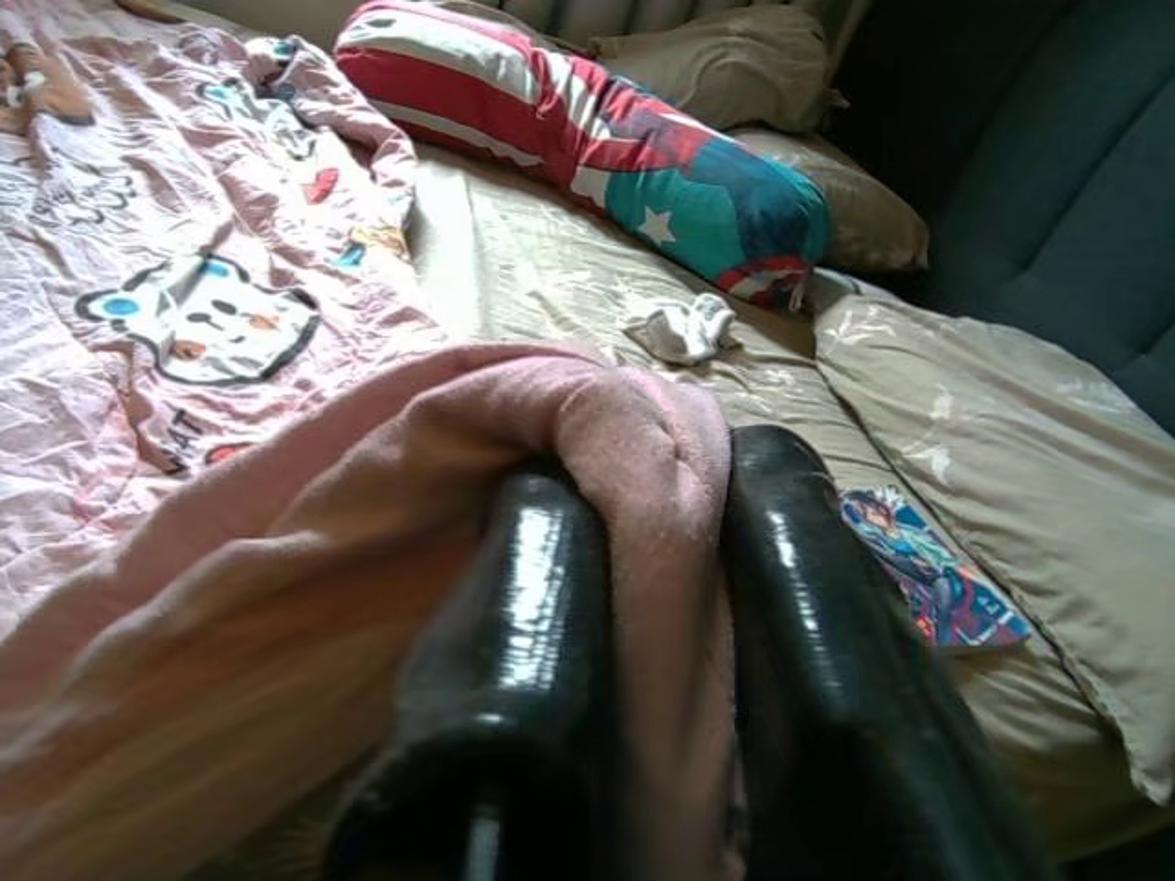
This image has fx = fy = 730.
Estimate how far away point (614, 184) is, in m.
1.135
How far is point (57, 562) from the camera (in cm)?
42.4
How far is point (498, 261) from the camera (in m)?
0.960
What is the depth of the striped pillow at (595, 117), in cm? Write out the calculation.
Physical size ~ 19.8 cm
Edge pixels: (560, 187), (616, 76)
Apparent size = sqrt((616 - 560)**2 + (187 - 76)**2) = 124 px
Depth = focal length * physical size / apparent size = 730 * 19.8 / 124 = 116.6 cm
